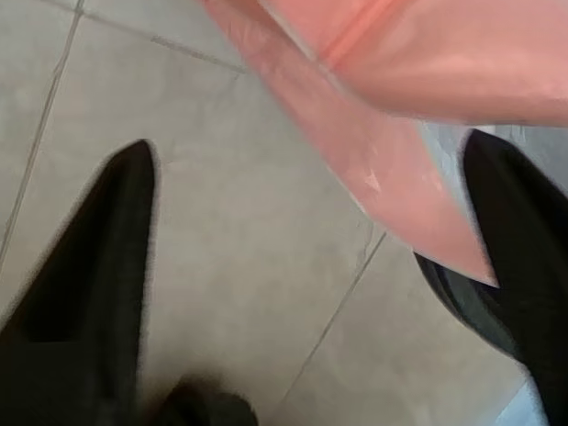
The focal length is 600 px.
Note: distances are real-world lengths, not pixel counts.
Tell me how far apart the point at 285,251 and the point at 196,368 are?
5.82 inches

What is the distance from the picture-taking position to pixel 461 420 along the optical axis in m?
0.739

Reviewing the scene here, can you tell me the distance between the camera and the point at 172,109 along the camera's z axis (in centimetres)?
43.1

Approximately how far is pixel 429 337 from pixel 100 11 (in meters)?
0.458

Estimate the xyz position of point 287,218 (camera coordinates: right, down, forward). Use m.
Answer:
(0.001, 0.004, 0.505)

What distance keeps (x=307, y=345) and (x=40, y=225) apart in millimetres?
282

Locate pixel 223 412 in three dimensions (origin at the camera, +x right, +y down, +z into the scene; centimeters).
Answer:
(-5.5, 17.5, 53.0)

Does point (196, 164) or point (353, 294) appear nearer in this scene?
point (196, 164)

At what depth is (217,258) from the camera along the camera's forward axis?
1.670 ft

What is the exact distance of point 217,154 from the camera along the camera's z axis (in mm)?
459

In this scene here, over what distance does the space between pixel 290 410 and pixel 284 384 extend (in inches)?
1.67

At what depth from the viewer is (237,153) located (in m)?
0.463

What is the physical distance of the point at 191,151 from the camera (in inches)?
17.79

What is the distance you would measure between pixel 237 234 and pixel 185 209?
0.051 meters

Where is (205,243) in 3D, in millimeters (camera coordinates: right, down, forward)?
(-67, 25, 498)

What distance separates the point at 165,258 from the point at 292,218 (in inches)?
4.37

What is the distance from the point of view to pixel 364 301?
1.916 ft

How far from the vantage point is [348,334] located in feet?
1.975

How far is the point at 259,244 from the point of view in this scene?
1.683 ft
